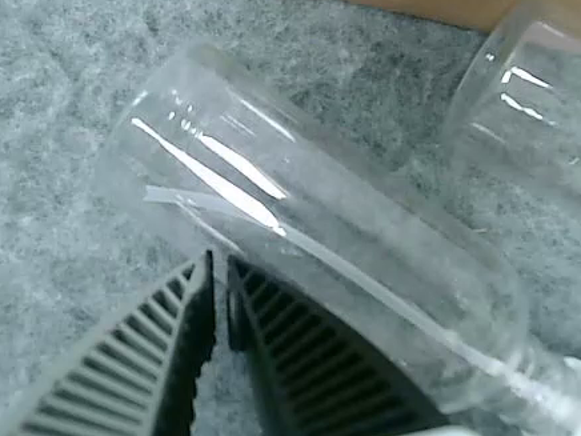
Q: Need depth of the spot at pixel [508, 359] from the camera. Answer in a sentence.
A: I'd say 14.2 cm.
Q: Camera-to-spot at pixel [405, 418] range? Answer in a sentence.
A: Its depth is about 8.7 cm.
Q: how far away is the spot at pixel [148, 140] from the camera in this shot
Tell me briefly.
A: 14.9 cm from the camera.
Q: Give me the direct distance from the spot at pixel [148, 140] to the spot at pixel [507, 218]. Answer in a sentence.
A: It's about 9.4 cm.
Q: dist the spot at pixel [480, 76] to the spot at pixel [436, 7]? Answer in a sentence.
A: The distance is about 2.3 cm.
Q: Estimate the distance from the camera to the spot at pixel [436, 7]. Tell me briefly.
A: 16.1 cm, roughly.
Q: Where along the depth axis is the spot at pixel [480, 76], counting from the camera? Answer in a sentence.
A: I'd estimate 15.7 cm.
